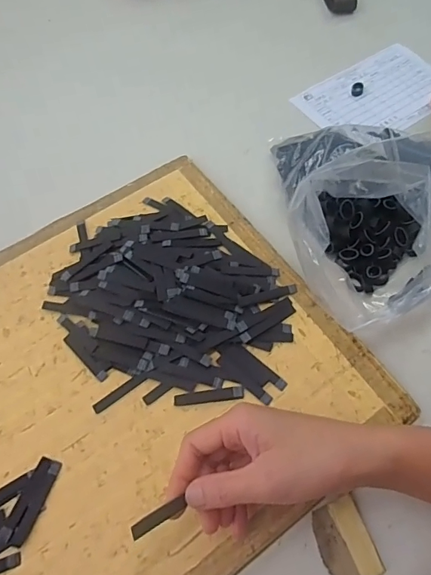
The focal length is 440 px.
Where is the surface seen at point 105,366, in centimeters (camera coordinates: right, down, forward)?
(-10.0, 7.1, 42.6)

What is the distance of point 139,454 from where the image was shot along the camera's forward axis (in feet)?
1.275

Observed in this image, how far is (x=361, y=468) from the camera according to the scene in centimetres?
29.7

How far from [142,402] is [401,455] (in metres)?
0.219

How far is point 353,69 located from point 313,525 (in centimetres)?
57.7

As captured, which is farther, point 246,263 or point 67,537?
point 246,263

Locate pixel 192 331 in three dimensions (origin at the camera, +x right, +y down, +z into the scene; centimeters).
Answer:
(-2.0, 3.9, 41.7)

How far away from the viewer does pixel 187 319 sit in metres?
0.421

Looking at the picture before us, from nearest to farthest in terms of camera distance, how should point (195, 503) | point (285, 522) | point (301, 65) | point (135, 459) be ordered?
point (195, 503) → point (285, 522) → point (135, 459) → point (301, 65)

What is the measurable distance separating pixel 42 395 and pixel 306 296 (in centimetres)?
26.2

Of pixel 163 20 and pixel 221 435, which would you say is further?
pixel 163 20

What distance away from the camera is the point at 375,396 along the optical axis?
38.1 centimetres

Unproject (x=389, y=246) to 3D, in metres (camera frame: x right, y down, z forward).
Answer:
(0.182, -0.043, 0.439)

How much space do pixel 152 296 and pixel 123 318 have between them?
0.034 m

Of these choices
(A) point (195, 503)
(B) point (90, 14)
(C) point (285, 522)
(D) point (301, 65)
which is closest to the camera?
(A) point (195, 503)

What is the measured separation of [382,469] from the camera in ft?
0.984

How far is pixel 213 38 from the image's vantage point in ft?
2.249

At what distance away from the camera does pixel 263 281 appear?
1.431 feet

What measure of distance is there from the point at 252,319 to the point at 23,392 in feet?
0.723

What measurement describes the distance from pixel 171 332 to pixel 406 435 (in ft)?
0.713

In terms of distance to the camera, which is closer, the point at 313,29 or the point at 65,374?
the point at 65,374

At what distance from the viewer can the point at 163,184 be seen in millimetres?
524

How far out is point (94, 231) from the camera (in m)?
0.500
